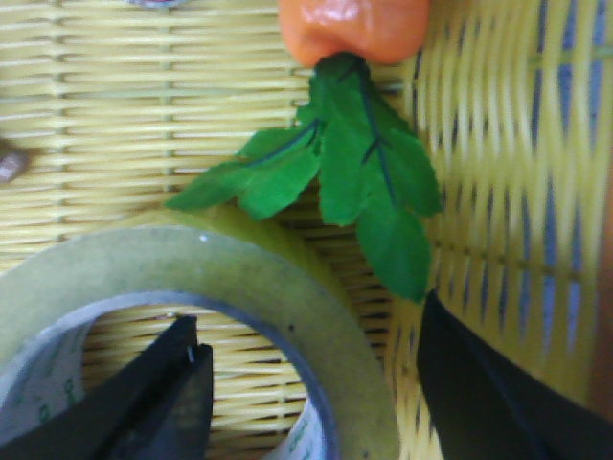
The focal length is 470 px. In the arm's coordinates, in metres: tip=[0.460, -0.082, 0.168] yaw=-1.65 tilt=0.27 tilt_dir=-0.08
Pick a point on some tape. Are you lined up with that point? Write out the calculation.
Tape: at (214, 259)
Where the gripper would land: (315, 348)
Offset right in the image ≈ -0.022 m
Offset up in the image ≈ 0.024 m
Image right, in the arm's axes = (cos(yaw), sin(yaw)) = (cos(-1.65), sin(-1.65)) = (-0.079, -0.997)
Image up, in the arm's axes = (-sin(yaw), cos(yaw)) = (0.997, -0.079)
Move = offset right × image right + offset up × image up = -0.022 × (-0.079, -0.997) + 0.024 × (0.997, -0.079) = (0.026, 0.020) m
Target = tip + move = (0.460, -0.082) + (0.026, 0.020) = (0.486, -0.062) m
Distance to move = √(0.026² + 0.020²) = 0.033 m
Lined up (within 0.02 m)? 0.033 ≥ 0.02, so no
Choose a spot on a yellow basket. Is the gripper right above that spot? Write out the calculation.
Yellow basket: at (126, 98)
Where the gripper would land: (315, 348)
Offset right in the image ≈ -0.059 m
Offset up in the image ≈ 0.068 m
Image right, in the arm's axes = (cos(yaw), sin(yaw)) = (cos(-1.65), sin(-1.65)) = (-0.079, -0.997)
Image up, in the arm's axes = (-sin(yaw), cos(yaw)) = (0.997, -0.079)
Move = offset right × image right + offset up × image up = -0.059 × (-0.079, -0.997) + 0.068 × (0.997, -0.079) = (0.072, 0.053) m
Target = tip + move = (0.460, -0.082) + (0.072, 0.053) = (0.532, -0.029) m
Distance to move = √(0.072² + 0.053²) = 0.089 m
Lined up (within 0.02 m)? 0.089 ≥ 0.02, so no
